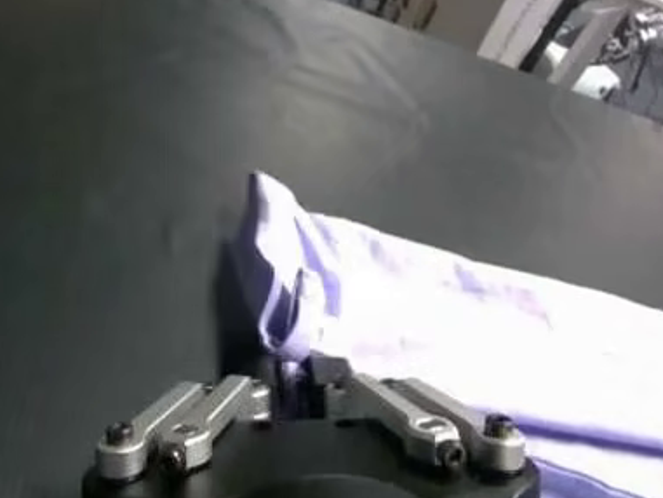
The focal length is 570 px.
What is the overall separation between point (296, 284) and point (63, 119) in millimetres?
158

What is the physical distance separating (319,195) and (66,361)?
0.174 meters

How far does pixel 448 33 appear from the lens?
1.527m

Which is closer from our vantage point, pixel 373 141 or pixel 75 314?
pixel 75 314

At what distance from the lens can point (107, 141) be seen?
296 millimetres

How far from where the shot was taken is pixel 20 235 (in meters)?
0.233

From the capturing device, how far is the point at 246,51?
0.423m

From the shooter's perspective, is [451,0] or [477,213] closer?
[477,213]

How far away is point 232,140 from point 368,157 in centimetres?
9.5

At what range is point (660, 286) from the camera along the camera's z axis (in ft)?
1.365

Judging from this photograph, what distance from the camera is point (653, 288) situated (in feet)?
1.344

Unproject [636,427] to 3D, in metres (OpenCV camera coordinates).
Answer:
(0.132, 0.078, 0.266)

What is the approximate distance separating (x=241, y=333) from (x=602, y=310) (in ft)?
0.697

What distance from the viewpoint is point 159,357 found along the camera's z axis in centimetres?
22.1

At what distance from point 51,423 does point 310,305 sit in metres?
0.119

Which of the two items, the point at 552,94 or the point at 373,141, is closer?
the point at 373,141

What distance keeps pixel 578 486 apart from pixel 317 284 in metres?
0.144

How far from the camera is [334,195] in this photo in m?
0.340

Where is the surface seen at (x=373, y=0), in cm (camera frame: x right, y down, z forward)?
(22.6, -138.0, 318.3)

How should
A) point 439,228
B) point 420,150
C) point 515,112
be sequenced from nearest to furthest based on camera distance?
point 439,228, point 420,150, point 515,112

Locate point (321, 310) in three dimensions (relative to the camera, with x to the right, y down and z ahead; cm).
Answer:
(-0.6, 2.8, 26.7)

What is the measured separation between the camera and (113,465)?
0.496ft

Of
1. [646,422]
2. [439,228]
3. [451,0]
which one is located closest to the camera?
[646,422]
